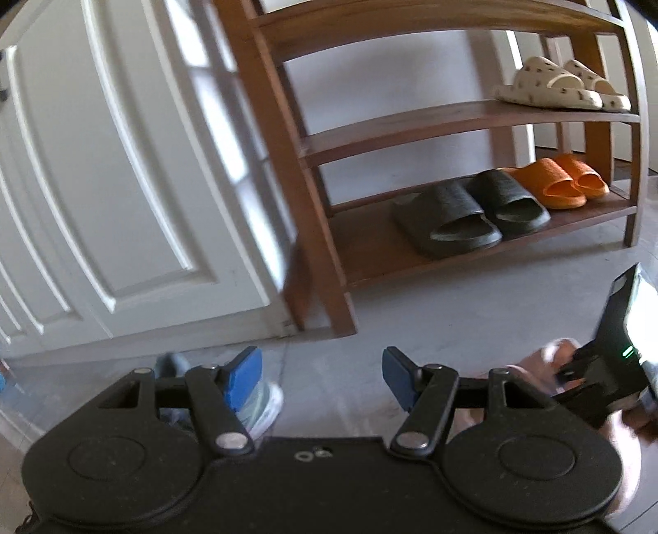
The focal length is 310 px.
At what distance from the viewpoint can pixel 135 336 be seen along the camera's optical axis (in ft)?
1.783

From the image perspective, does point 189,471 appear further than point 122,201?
No

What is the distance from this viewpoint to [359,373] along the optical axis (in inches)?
15.14

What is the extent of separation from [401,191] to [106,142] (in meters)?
0.575

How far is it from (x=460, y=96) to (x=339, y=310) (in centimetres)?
57.9

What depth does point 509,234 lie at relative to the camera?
372 mm

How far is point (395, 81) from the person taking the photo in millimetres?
563

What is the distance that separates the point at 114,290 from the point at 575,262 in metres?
0.824

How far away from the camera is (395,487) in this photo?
47 mm

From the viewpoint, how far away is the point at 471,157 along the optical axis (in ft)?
2.126

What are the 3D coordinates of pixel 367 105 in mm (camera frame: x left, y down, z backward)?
(-88, -391, -595)

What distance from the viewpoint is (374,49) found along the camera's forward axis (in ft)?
1.713

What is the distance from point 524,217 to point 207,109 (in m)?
0.453

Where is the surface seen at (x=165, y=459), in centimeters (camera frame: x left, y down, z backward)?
(3.4, 3.7, -4.9)

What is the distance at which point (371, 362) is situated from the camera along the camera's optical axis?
396mm

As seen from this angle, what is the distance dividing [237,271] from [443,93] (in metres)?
0.596

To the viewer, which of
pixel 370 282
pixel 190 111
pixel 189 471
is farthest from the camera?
pixel 370 282

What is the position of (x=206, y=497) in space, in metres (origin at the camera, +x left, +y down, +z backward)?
(0.022, 0.039, -0.042)

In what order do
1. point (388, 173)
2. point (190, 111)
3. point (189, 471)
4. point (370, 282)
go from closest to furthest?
1. point (189, 471)
2. point (190, 111)
3. point (370, 282)
4. point (388, 173)

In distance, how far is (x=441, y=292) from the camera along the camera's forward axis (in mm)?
462

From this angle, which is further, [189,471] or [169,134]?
[169,134]

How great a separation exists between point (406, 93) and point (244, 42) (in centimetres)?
44.8

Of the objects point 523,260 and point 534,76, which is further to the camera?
point 523,260
